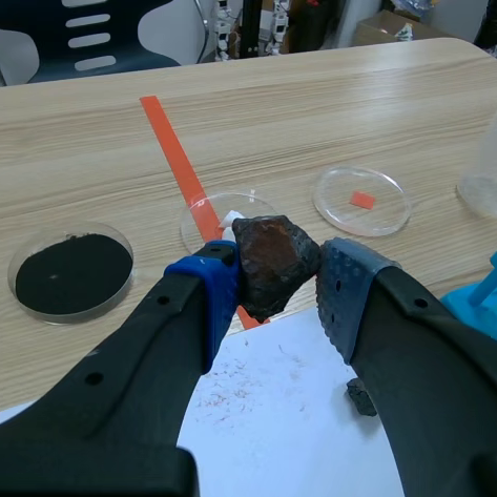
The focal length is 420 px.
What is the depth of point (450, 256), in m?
0.355
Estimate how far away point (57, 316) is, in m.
0.283
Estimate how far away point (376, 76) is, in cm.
56.0
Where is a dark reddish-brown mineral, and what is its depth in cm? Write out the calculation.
Location: (278, 254)
Edge pixels: (242, 270), (319, 262)
Size in pixels = √((319 - 242)² + (270 - 262)²) = 77 px
Real size ≈ 2.4 cm
Distance from the camera = focal length · real size / size in pixels = 420 · 2.4 / 77 = 13.1 cm
